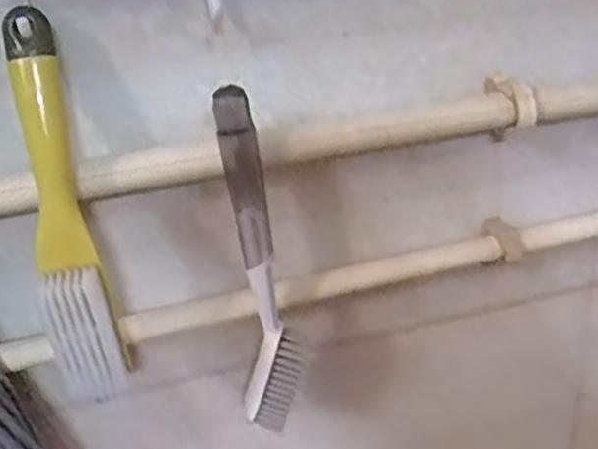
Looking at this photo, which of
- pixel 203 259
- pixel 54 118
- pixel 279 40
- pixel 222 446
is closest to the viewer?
pixel 54 118

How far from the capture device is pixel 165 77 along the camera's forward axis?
1.465 feet

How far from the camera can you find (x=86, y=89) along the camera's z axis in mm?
438

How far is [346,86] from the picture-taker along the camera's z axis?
47.9 centimetres

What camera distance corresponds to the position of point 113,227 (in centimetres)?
48.1

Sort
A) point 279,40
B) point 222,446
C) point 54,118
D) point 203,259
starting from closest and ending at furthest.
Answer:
point 54,118 → point 279,40 → point 203,259 → point 222,446

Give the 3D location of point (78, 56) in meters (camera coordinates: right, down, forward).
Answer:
(-0.132, -0.101, 0.427)

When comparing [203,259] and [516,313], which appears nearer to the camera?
[203,259]

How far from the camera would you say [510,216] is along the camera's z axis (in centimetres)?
56.6

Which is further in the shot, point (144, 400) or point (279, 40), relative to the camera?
point (144, 400)

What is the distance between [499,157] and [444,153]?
0.05 metres

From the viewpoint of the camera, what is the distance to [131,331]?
49.0 cm

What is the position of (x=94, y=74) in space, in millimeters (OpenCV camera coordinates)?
(-125, -91, 434)

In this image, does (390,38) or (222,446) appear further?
(222,446)

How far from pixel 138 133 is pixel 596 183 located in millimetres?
370

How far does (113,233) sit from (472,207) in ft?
0.89

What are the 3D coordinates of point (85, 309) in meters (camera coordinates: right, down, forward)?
(-0.120, 0.048, 0.401)

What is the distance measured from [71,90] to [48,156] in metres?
0.06

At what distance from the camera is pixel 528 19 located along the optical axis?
478mm

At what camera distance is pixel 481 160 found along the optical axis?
0.54 metres

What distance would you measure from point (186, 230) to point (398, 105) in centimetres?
17.1

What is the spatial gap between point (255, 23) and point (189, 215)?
5.43 inches

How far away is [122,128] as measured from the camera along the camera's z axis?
45.3 centimetres
